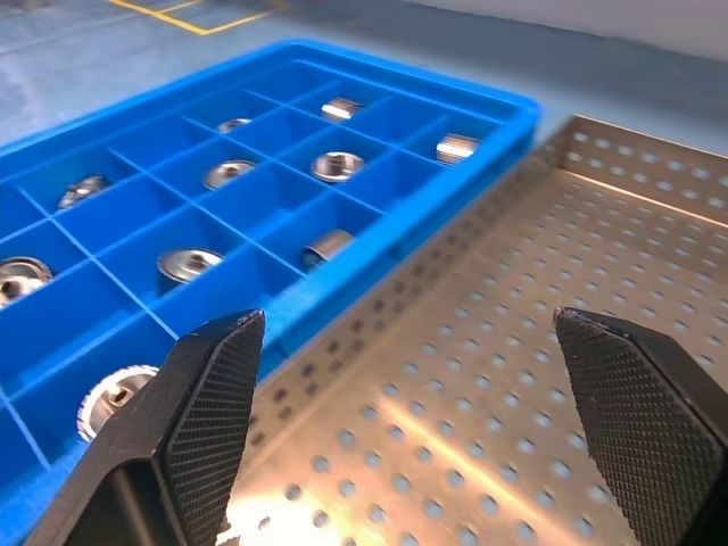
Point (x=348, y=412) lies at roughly 0.21 m from the camera.
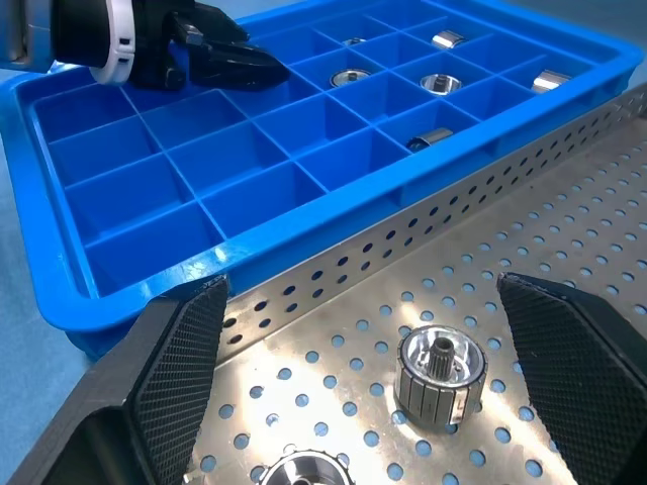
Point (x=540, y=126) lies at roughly 0.26 m from the camera.
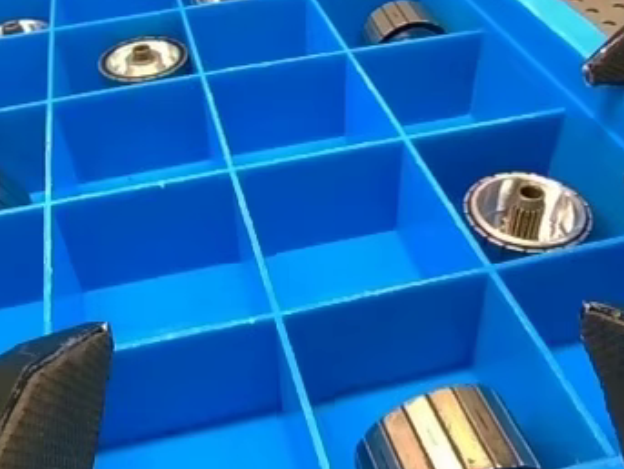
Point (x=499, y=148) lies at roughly 0.22 m from the camera.
